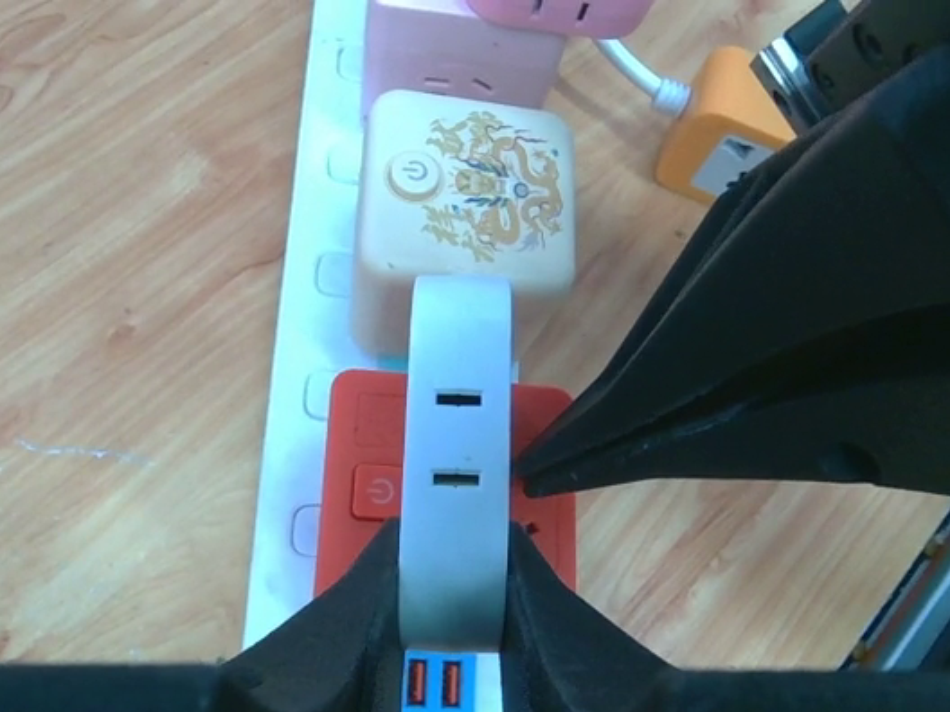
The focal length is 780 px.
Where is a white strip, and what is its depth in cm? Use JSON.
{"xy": [454, 507], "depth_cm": 11.7}
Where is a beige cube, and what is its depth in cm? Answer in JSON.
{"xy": [465, 214], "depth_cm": 19.6}
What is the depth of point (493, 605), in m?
0.116
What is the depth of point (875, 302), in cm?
8.7
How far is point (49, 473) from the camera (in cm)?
24.9
